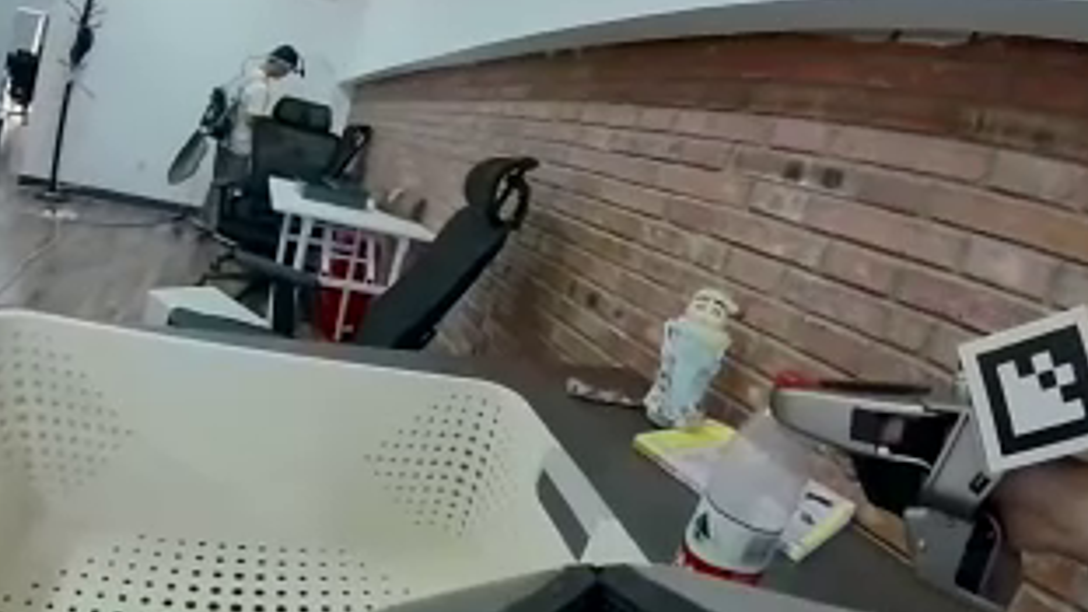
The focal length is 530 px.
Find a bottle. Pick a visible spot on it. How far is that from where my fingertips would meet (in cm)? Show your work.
Where the fingertips would meet: pixel (622, 552), depth ≈ 11.0 cm
Bottle: pixel (757, 484), depth ≈ 33.0 cm
Forward = object depth − fingertip depth = 33.0 − 11.0 = 22.0 cm
Right of the fingertips ≈ 10.4 cm
Down from the fingertips ≈ 6.2 cm
Straight-line distance = √(forward² + right² + down²) = √(22.0² + 10.4² + 6.2²) = 25.1 cm
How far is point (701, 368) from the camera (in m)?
0.781
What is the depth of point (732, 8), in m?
0.793
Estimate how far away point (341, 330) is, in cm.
254.4
